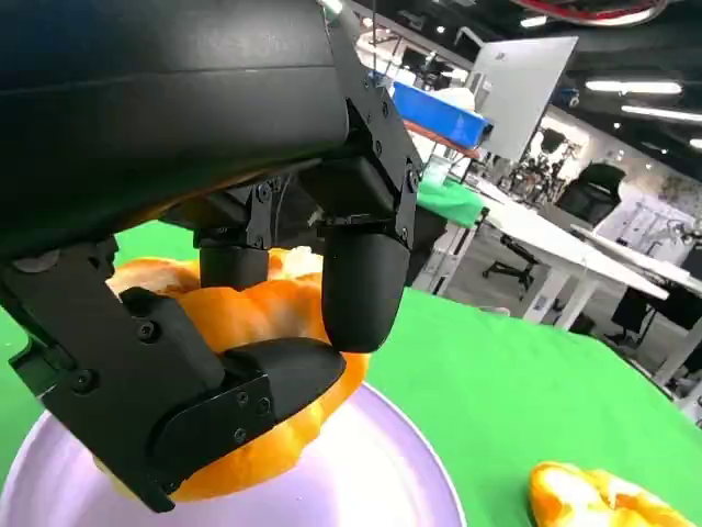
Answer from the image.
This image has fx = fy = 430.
> What is the depth value of the plate at 374,483?
Around 23.8 cm.
> Tell me the distance from the viewpoint to the spot at pixel 556,503.
Around 24.1 cm.
> the depth at the spot at pixel 0,275?
Around 6.1 cm.
> At what distance from the camera does the spot at pixel 466,282 appear?
Around 299.4 cm.
> Any idea how far the plate at 374,483 is from the spot at pixel 466,282?
Around 285.6 cm.
> depth check: the spot at pixel 627,100 beyond the spot at pixel 89,102?
Yes.
> Could you estimate how far the spot at pixel 388,17 is from the camera?
Around 498.1 cm.
